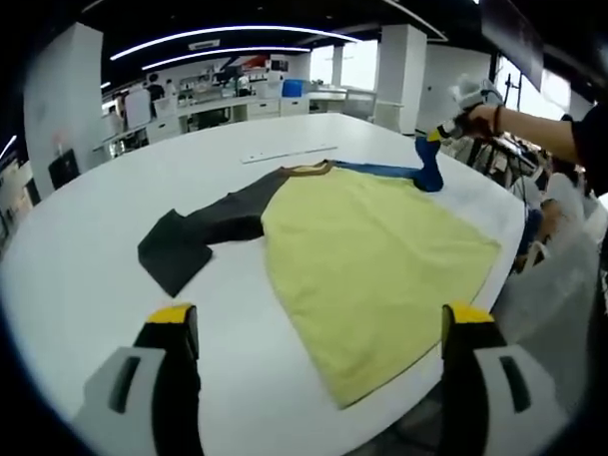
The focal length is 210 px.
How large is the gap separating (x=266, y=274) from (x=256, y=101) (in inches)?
93.98

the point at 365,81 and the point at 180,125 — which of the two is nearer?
the point at 180,125

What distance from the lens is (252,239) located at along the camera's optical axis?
0.300m

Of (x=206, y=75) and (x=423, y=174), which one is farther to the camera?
(x=206, y=75)

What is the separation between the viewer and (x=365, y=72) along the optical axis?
4.063 metres

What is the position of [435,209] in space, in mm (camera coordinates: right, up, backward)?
(261, 36, -361)

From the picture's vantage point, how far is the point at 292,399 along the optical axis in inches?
5.40

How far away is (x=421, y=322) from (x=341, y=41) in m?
6.584

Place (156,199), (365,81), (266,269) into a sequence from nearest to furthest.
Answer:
1. (266,269)
2. (156,199)
3. (365,81)

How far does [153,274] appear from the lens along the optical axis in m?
0.234

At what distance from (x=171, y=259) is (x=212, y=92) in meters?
4.767

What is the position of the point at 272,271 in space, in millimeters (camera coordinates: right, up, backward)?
(-39, -54, -253)

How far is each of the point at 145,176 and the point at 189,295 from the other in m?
0.518

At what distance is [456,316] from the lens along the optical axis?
0.074 m

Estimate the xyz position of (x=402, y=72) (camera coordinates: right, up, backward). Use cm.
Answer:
(183.2, 295.9, -286.6)

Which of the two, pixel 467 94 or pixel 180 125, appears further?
pixel 180 125

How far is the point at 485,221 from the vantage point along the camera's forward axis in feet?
1.100

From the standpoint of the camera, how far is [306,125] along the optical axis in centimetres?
87.4

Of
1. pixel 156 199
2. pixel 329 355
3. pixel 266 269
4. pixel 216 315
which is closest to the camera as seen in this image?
pixel 329 355

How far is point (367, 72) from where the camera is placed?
401.7 centimetres

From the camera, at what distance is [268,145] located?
2.117ft

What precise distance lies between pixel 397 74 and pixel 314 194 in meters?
4.281

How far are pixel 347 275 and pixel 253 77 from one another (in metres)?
6.348
